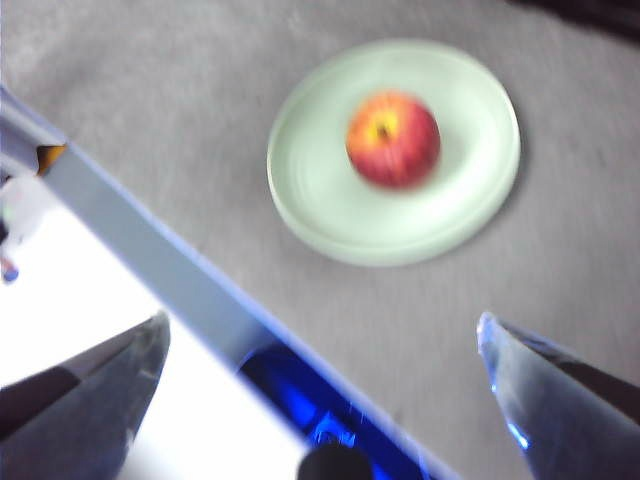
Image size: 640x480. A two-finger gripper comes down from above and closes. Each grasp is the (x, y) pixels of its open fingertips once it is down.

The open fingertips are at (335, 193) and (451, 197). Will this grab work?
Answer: No

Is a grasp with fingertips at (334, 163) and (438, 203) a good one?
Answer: No

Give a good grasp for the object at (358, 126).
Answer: [[336, 162], [452, 132]]

